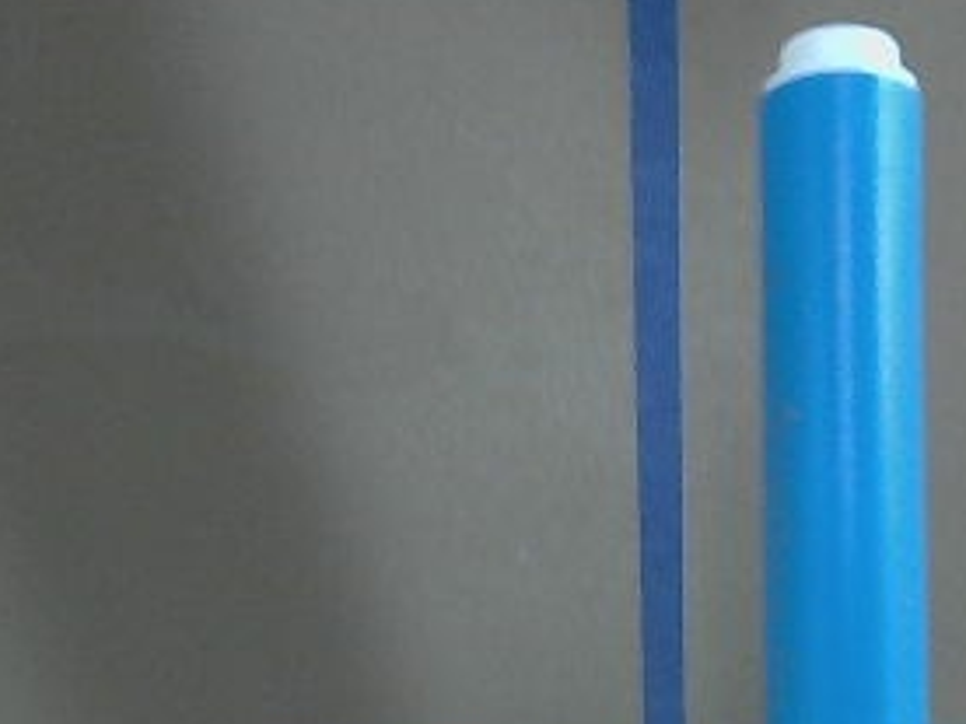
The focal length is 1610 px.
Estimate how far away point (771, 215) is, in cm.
14.8
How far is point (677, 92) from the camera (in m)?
0.33
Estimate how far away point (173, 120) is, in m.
0.33
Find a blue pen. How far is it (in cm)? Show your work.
Position in the image: (845, 459)
Edge pixels: (766, 646), (924, 644)
Apparent size = √((924 - 766)² + (646 - 644)²) = 158 px
Physical size ≈ 1.4 cm
Depth = focal length × physical size / apparent size = 1610 × 1.4 / 158 = 14.3 cm
